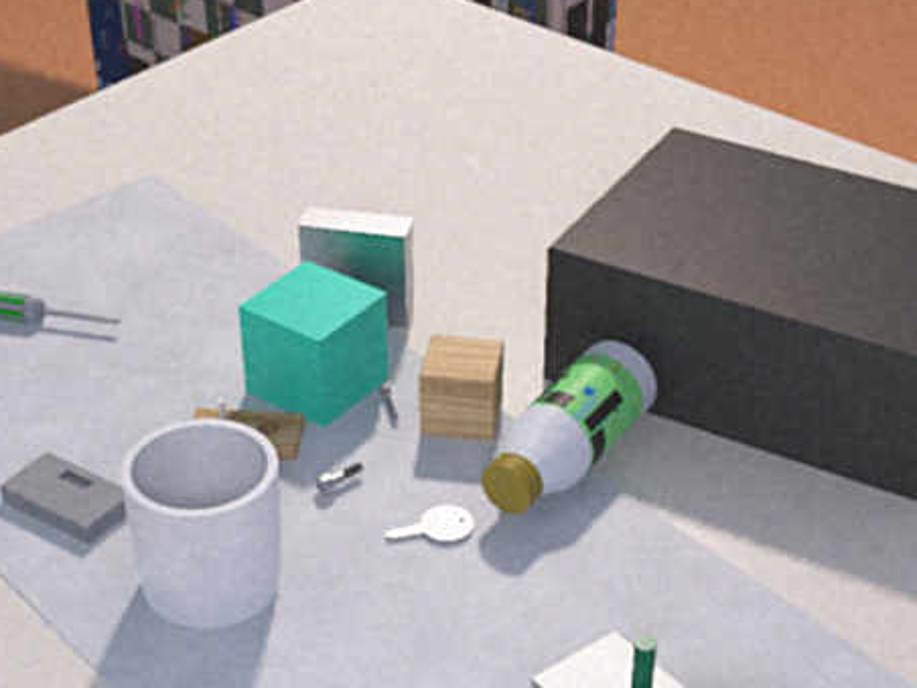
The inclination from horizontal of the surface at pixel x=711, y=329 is 90 degrees.
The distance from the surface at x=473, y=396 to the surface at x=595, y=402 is 6.9 cm.
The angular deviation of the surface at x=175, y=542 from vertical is 1 degree.
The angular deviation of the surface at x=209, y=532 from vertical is 0 degrees.
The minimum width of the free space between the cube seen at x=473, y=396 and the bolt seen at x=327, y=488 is 4.7 cm.
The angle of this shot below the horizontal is 34 degrees.
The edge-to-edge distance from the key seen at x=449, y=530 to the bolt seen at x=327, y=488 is 4.4 cm.
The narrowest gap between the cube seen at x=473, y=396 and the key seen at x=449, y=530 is 6.3 cm.
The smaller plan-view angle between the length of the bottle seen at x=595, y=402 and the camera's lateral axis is 57 degrees.
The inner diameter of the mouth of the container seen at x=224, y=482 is 6.7 cm.
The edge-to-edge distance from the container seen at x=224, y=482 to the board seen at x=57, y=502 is 3.6 cm.
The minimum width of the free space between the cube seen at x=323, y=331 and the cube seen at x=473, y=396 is 2.9 cm.
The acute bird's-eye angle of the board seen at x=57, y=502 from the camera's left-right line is 34 degrees.
